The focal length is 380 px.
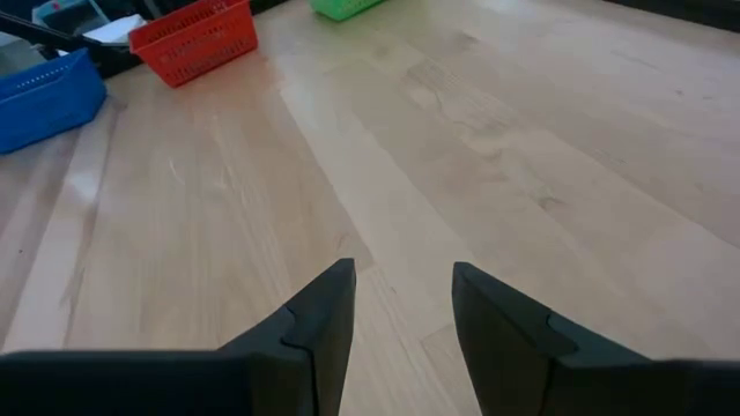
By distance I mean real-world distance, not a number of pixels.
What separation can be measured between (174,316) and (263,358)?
0.216 m

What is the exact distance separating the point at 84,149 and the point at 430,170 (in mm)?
399

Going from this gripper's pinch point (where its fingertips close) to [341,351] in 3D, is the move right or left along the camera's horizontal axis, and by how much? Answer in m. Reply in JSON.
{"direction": "left", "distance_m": 0.017}

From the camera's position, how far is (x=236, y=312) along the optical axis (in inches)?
8.27

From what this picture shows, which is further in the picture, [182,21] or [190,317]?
[182,21]

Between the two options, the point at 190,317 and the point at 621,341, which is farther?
the point at 190,317

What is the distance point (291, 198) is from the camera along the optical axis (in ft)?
0.871

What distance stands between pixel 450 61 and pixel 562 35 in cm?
9.6

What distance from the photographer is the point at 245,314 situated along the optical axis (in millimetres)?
207

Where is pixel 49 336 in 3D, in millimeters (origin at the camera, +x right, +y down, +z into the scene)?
(-203, 80, 234)

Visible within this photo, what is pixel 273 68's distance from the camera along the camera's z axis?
1.408 ft

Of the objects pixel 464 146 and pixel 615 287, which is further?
pixel 464 146

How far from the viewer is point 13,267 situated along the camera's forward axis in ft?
0.972

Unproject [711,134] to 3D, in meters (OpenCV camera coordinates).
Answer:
(0.192, -0.042, 0.209)

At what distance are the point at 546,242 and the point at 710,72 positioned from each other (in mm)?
178

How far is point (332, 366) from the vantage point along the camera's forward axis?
0.073 metres

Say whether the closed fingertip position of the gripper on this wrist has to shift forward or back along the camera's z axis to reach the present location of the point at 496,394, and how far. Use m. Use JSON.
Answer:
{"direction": "back", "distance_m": 0.032}

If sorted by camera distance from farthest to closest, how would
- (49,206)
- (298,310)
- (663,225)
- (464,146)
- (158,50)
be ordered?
1. (158,50)
2. (49,206)
3. (464,146)
4. (663,225)
5. (298,310)

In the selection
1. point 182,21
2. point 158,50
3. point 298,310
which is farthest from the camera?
point 182,21

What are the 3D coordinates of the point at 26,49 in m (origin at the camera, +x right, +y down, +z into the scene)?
(-0.512, -0.238, 0.552)

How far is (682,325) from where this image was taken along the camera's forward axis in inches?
5.82

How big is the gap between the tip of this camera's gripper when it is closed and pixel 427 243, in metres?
0.102

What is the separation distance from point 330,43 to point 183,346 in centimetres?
36.2

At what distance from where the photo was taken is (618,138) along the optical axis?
226mm

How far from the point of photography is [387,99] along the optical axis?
1.056ft

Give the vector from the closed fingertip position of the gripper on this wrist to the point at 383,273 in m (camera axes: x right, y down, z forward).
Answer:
(-0.004, 0.016, 0.094)

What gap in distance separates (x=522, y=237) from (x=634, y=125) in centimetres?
11.2
